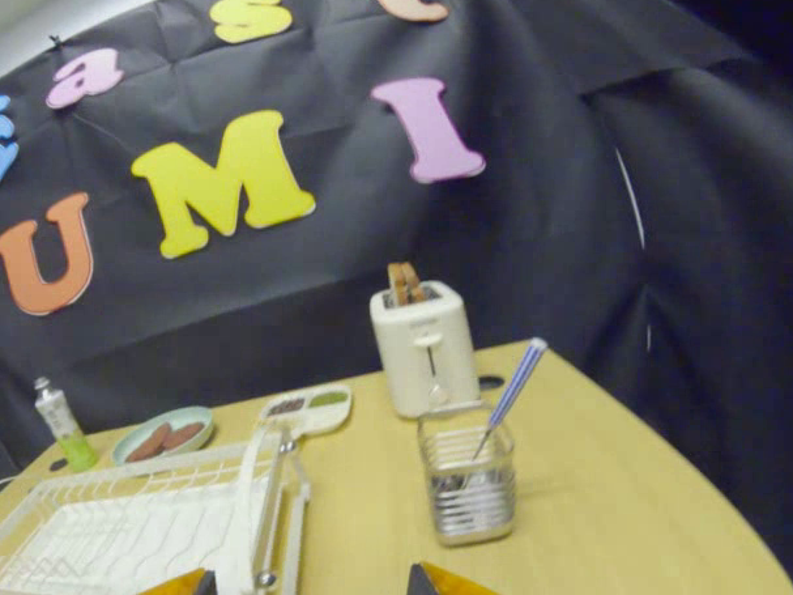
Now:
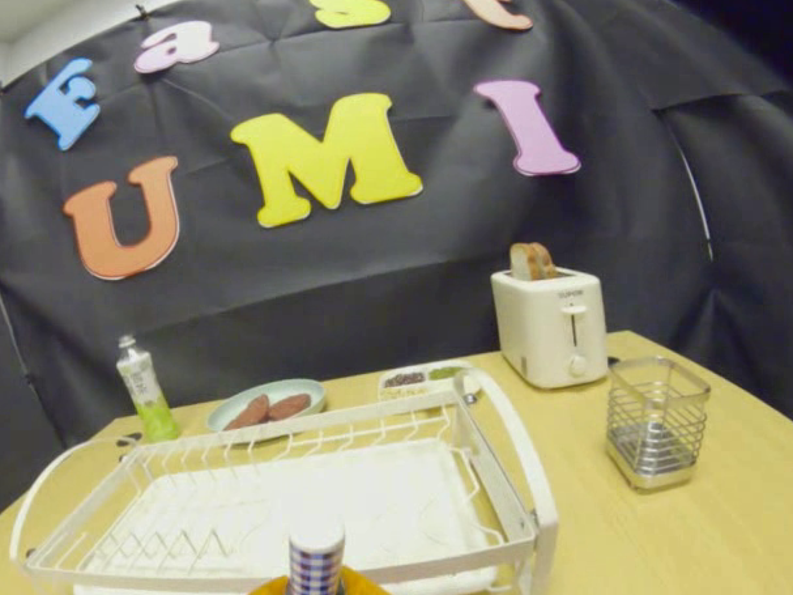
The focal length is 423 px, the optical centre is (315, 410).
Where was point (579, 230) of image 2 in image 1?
[489, 233]
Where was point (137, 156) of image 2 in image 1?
[53, 193]
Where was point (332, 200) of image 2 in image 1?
[228, 227]
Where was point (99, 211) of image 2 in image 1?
[24, 249]
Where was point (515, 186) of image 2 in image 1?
[412, 194]
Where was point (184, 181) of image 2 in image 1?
[96, 215]
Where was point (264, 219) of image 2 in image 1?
[166, 250]
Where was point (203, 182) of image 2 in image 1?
[113, 215]
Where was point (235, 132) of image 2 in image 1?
[135, 165]
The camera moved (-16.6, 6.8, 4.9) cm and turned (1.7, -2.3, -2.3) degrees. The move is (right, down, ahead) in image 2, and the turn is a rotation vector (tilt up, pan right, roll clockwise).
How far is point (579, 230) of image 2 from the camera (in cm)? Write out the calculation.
Same point in image 1: (489, 233)
Lens distortion: too large to triangulate
Estimated depth ≈ 68.1 cm
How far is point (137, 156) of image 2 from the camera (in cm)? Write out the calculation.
Same point in image 1: (53, 193)
Lens distortion: too large to triangulate
Estimated depth ≈ 70.3 cm
